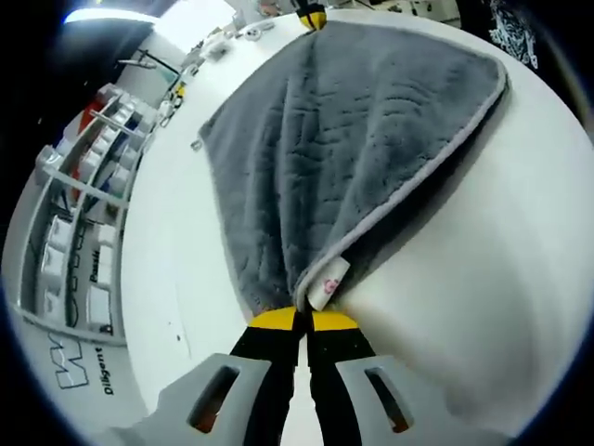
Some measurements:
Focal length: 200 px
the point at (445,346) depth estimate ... 7.4 cm
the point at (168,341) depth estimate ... 21.8 cm
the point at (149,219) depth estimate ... 38.8 cm
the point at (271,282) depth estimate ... 12.6 cm
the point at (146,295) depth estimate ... 30.4 cm
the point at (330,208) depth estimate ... 11.6 cm
